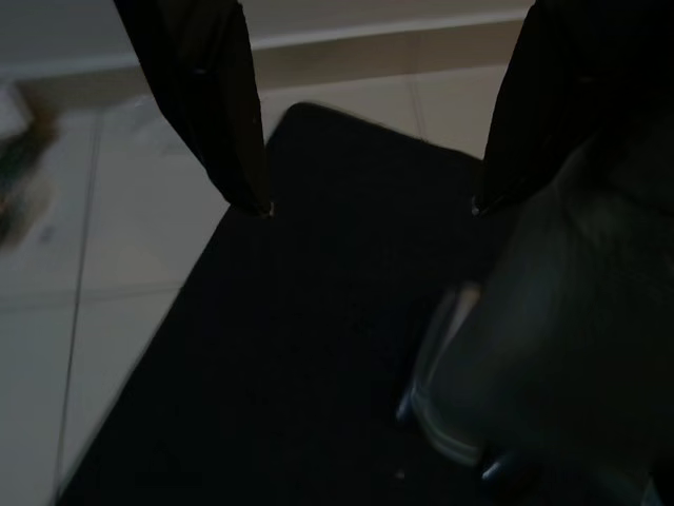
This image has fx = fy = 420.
What's the distance from my viewpoint to the spot at (91,185) in centimetres? Leave out the unit.
=> 74
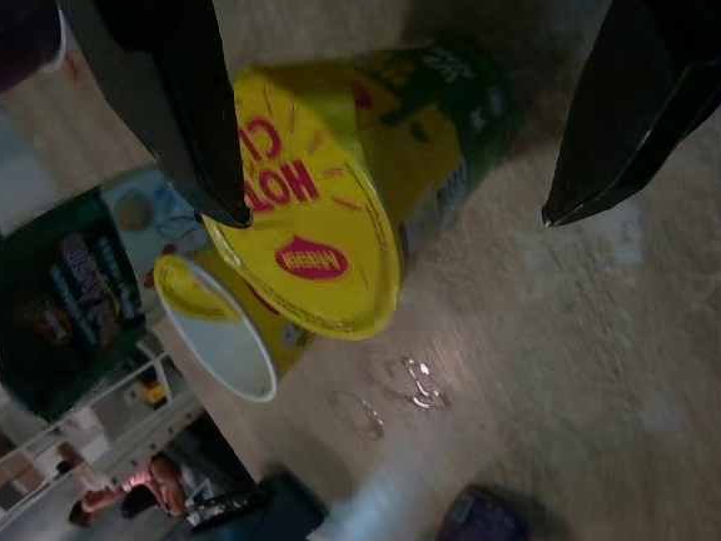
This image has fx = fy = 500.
What's the distance from my viewpoint to the yellow-lidded cup seen at (367,209) in centimetres? Leave out the unit.
=> 12
